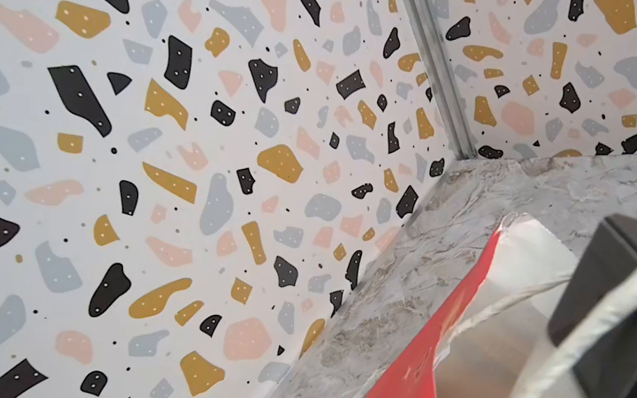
**Question:** The spot at (335, 273) — depth? In cm, please. Reply in plain English.
**Answer:** Maybe 66.3 centimeters.

**Question:** Is the distance from the camera to the spot at (19, 83) greater than the distance to the spot at (370, 151)? Answer yes or no.
**Answer:** no

**Question:** What's the depth of the spot at (374, 364) in this frame? In cm, please. Reply in plain English.
**Answer:** The depth is 51.8 centimeters.

